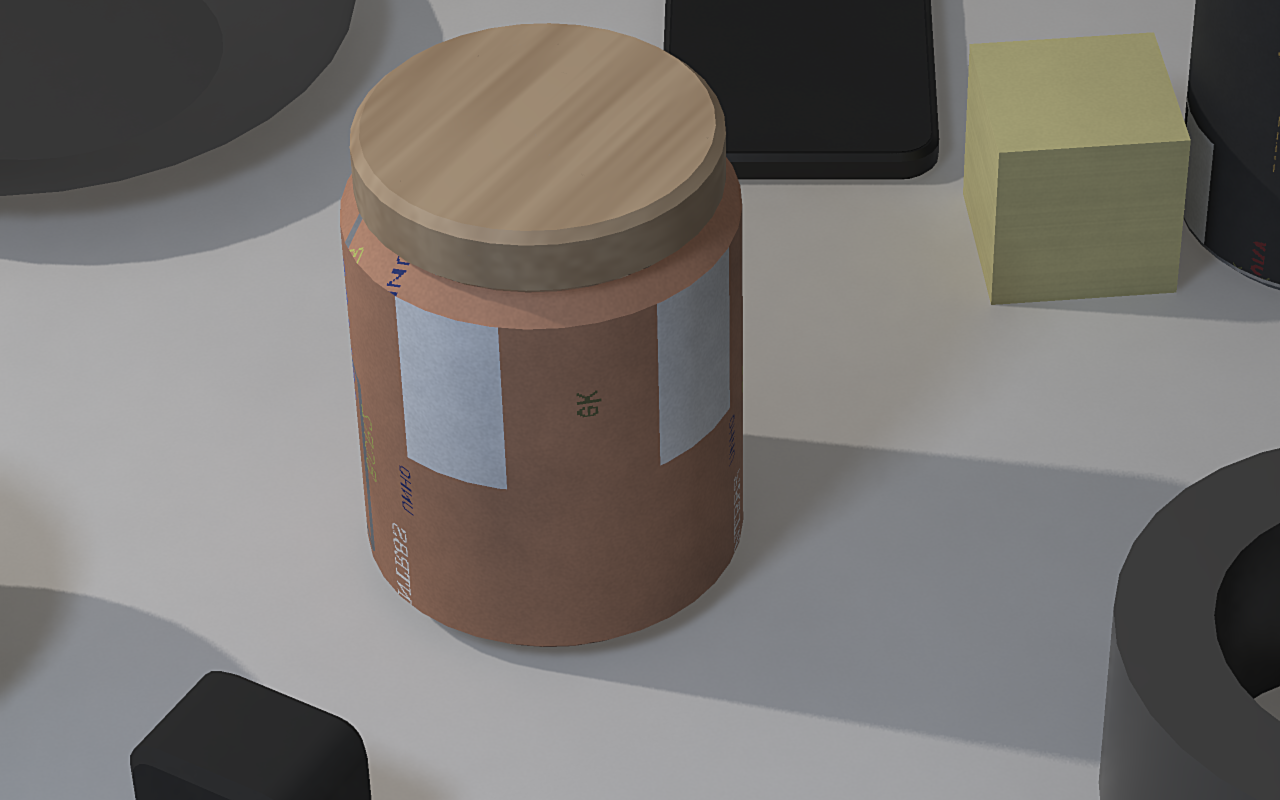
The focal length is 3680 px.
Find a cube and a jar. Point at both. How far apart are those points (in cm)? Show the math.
Cube: at (1074, 168), depth ~ 84.1 cm
Jar: at (546, 332), depth ~ 71.6 cm
Difference in the image plane ~ 12.4 cm
Depth difference = 84.1 - 71.6 = 12.5 cm
Straight-line distance = sqrt(difference in the image plane**2 + depth difference**2) = sqrt(12.4**2 + 12.5**2) = 17.6 cm
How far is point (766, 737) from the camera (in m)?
0.756
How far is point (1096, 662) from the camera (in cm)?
77.1
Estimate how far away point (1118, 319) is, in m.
0.860
